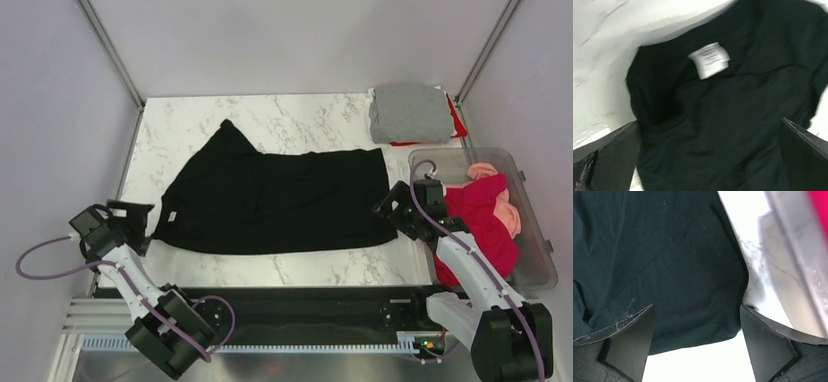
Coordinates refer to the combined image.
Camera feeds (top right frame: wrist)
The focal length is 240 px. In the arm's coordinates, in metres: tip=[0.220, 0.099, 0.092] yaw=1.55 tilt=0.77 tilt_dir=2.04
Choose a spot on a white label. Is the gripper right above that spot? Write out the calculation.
White label: pixel (709, 61)
Spot straight below the gripper: (642, 75)
Offset right in the picture ≈ 0.075 m
Offset up in the picture ≈ -0.007 m, after correcting for the viewing angle (in raw pixels, the point is above the landing spot)
Picture right, in the arm's axes = (cos(yaw), sin(yaw)) = (cos(1.55), sin(1.55)) = (0.021, 1.000)
Picture up, in the arm's axes = (-sin(yaw), cos(yaw)) = (-1.000, 0.021)
Move = offset right * picture right + offset up * picture up = 0.075 * (0.021, 1.000) + (-0.007) * (-1.000, 0.021) = (0.009, 0.075) m
Target = tip + move = (0.220, 0.099) + (0.009, 0.075) = (0.229, 0.174) m
Length of the move = sqrt(0.009^2 + 0.075^2) = 0.076 m
Lined up (within 0.02 m)? 0.076 >= 0.02, so no
